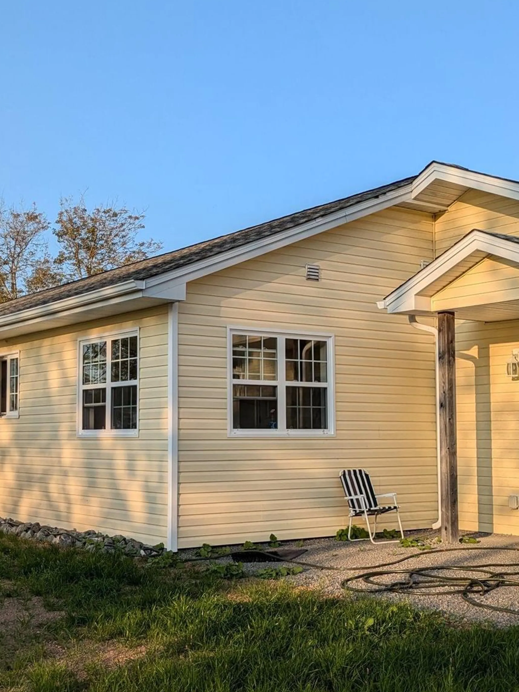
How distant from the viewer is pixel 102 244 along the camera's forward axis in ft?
125

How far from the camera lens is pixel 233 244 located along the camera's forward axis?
10.4 metres

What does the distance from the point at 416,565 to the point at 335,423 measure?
2898mm

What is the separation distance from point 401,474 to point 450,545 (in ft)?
6.23

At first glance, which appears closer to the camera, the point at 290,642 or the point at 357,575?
the point at 290,642

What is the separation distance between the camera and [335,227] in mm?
11658

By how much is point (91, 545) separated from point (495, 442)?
18.3ft

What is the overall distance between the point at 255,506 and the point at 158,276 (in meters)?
3.12

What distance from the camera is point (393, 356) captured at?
483 inches

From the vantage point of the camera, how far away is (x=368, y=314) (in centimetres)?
1202

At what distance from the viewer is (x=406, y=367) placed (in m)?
12.4

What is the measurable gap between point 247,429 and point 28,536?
3753 mm

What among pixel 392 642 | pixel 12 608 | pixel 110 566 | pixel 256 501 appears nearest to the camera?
pixel 392 642

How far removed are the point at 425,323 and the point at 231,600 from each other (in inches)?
227

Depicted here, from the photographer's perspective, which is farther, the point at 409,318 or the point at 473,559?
the point at 409,318

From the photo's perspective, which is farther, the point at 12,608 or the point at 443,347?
the point at 443,347

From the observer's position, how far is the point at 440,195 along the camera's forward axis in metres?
12.4

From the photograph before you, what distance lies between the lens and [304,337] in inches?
443

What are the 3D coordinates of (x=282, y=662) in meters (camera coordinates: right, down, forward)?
(0.14, 1.86, 4.97)

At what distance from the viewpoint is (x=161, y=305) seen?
33.4ft

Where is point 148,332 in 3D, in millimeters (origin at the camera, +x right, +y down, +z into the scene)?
(-1365, -165, 10494)

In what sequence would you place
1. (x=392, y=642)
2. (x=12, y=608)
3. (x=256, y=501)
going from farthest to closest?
(x=256, y=501), (x=12, y=608), (x=392, y=642)

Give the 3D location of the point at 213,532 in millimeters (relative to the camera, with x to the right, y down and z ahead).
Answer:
(-546, 2236, 10141)
